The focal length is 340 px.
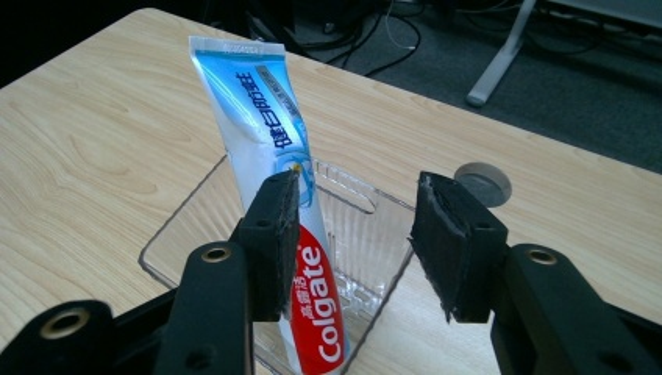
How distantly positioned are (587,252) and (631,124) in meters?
1.288

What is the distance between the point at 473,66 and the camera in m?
1.398

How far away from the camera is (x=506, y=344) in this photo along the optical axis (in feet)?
0.220

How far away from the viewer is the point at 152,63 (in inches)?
16.96

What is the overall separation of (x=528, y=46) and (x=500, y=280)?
1730 mm

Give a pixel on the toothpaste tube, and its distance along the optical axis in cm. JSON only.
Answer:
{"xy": [266, 133], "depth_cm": 15.4}

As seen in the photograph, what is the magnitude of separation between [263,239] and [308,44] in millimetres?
1600

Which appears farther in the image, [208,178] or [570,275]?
[208,178]

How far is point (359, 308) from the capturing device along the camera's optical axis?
0.786 feet

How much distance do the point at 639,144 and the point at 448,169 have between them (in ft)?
4.071

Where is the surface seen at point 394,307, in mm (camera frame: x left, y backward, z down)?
(-46, -242, 86)

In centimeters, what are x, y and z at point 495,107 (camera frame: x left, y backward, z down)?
(-61.4, -125.6, -29.8)

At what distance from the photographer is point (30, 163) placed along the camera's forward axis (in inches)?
13.43

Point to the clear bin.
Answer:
[367, 227]

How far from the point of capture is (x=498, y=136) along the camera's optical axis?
0.330 meters

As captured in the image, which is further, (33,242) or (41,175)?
(41,175)

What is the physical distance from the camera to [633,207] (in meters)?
0.279

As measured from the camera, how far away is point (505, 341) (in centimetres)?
6.8

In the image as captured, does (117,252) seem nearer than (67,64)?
Yes
